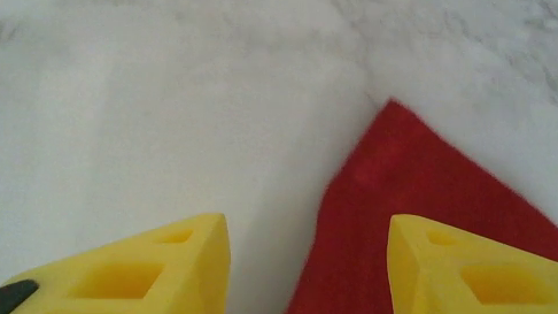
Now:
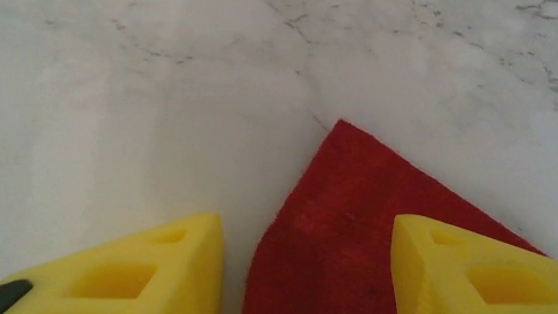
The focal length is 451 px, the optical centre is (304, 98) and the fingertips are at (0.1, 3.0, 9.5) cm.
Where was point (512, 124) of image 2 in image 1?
[517, 111]
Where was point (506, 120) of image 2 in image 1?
[513, 107]
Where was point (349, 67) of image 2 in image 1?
[396, 60]
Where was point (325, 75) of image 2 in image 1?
[377, 65]
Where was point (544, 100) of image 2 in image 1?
[542, 94]
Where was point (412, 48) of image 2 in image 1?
[443, 48]
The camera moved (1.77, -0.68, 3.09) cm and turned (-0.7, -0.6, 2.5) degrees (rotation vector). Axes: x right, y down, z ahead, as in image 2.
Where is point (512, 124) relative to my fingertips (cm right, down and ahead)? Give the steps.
In image 1: (517, 111)
Lens distortion: small
Without the rotation = (517, 111) rotated by (0.7, 0.6, -2.5) degrees = (523, 96)
Shift in y = 96 − 124 = -28 px
Pixels from centre = 96 − 98 = -2 px
Depth = (focal length × move down − pixels from centre × move ahead) / shift = (451 × (-0.68) − (-2) × 3.09) / (-28) = (-306.68 − (-6.18)) / (-28) = -300.5 / (-28) = 10.7 cm
Right of the camera = (x − centre x) × depth / focal length = (512 − 304) × 10.7 / 451 = 4.9 cm
Down from the camera = (y − centre y) × depth / focal length = (124 − 98) × 10.7 / 451 = 0.6 cm
From the fingertips = (right, down, depth) − fingertips = (4.9, 0.6, 10.7) − (0.1, 3.0, 9.5) = (4.8, -2.4, 1.2) cm
Between the fingers? no
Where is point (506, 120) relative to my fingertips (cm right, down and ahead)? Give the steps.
In image 1: (513, 107)
Lens distortion: small
Without the rotation = (513, 107) rotated by (0.7, 0.6, -2.5) degrees = (519, 92)
Shift in y = 92 − 120 = -28 px
Pixels from centre = 92 − 98 = -6 px
Depth = (focal length × move down − pixels from centre × move ahead) / shift = (451 × (-0.68) − (-6) × 3.09) / (-28) = (-306.68 − (-18.54)) / (-28) = -288.14 / (-28) = 10.3 cm
Right of the camera = (x − centre x) × depth / focal length = (506 − 304) × 10.3 / 451 = 4.6 cm
Down from the camera = (y − centre y) × depth / focal length = (120 − 98) × 10.3 / 451 = 0.5 cm
From the fingertips = (right, down, depth) − fingertips = (4.6, 0.5, 10.3) − (0.1, 3.0, 9.5) = (4.5, -2.5, 0.8) cm
Between the fingers? no
